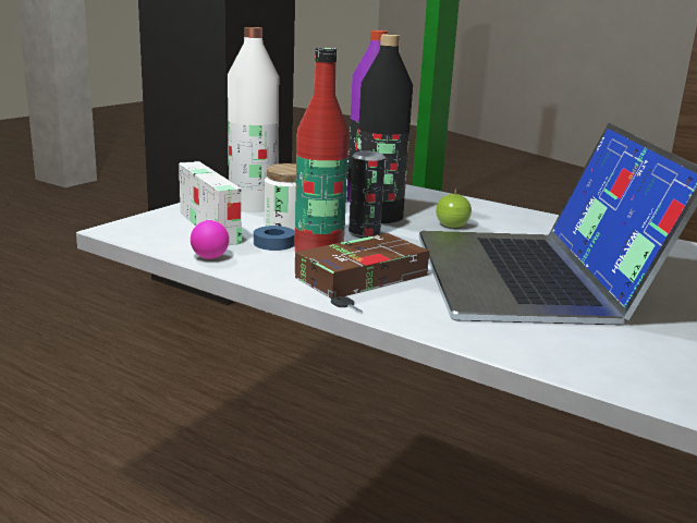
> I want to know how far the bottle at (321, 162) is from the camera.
107.5 cm
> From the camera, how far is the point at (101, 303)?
256.4 cm
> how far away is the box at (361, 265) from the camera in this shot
100.1 cm
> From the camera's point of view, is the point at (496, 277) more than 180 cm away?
no
